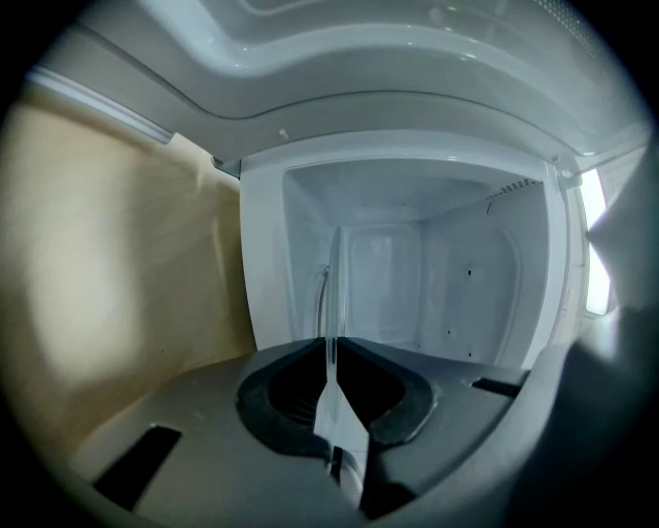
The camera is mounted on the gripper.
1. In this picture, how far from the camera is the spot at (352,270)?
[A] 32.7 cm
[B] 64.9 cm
[A]
